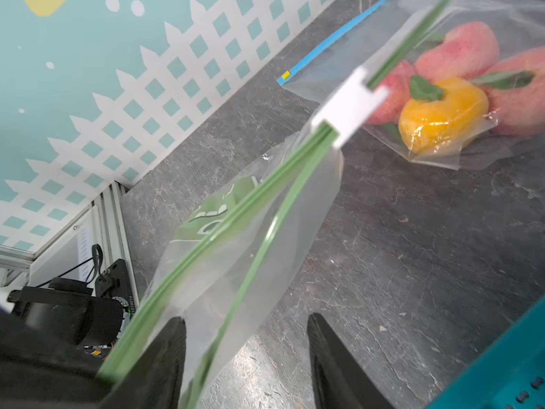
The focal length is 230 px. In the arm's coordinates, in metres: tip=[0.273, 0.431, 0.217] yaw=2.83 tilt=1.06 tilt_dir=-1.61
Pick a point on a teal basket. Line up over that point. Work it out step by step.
Teal basket: pixel (493, 396)
Where the gripper would land: (324, 346)
Error right in the image ≈ 0.097 m
Error up in the image ≈ -0.022 m
Image right, in the arm's axes = (cos(yaw), sin(yaw)) = (cos(2.83), sin(2.83)) = (-0.952, 0.307)
Image up, in the arm's axes = (-sin(yaw), cos(yaw)) = (-0.307, -0.952)
Move = error right × image right + error up × image up = 0.097 × (-0.952, 0.307) + (-0.022) × (-0.307, -0.952) = (-0.086, 0.051) m
Goal = tip + move = (0.273, 0.431) + (-0.086, 0.051) = (0.187, 0.482) m
Distance to move = √((-0.086)² + 0.051²) = 0.100 m
Lined up before moving (within 0.02 m)? 0.100 ≥ 0.02, so no
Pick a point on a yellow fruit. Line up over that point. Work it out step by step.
Yellow fruit: pixel (435, 123)
Where the gripper would land: (324, 346)
Error right in the image ≈ 0.144 m
Error up in the image ≈ 0.179 m
Image right, in the arm's axes = (cos(yaw), sin(yaw)) = (cos(2.83), sin(2.83)) = (-0.952, 0.307)
Image up, in the arm's axes = (-sin(yaw), cos(yaw)) = (-0.307, -0.952)
Move = error right × image right + error up × image up = 0.144 × (-0.952, 0.307) + 0.179 × (-0.307, -0.952) = (-0.192, -0.126) m
Goal = tip + move = (0.273, 0.431) + (-0.192, -0.126) = (0.081, 0.305) m
Distance to move = √((-0.192)² + (-0.126)²) = 0.230 m
Lined up before moving (within 0.02 m)? 0.230 ≥ 0.02, so no
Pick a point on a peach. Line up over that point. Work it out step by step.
Peach: pixel (467, 53)
Where the gripper would land: (324, 346)
Error right in the image ≈ 0.197 m
Error up in the image ≈ 0.250 m
Image right, in the arm's axes = (cos(yaw), sin(yaw)) = (cos(2.83), sin(2.83)) = (-0.952, 0.307)
Image up, in the arm's axes = (-sin(yaw), cos(yaw)) = (-0.307, -0.952)
Move = error right × image right + error up × image up = 0.197 × (-0.952, 0.307) + 0.250 × (-0.307, -0.952) = (-0.264, -0.178) m
Goal = tip + move = (0.273, 0.431) + (-0.264, -0.178) = (0.009, 0.253) m
Distance to move = √((-0.264)² + (-0.178)²) = 0.318 m
Lined up before moving (within 0.02 m)? 0.318 ≥ 0.02, so no
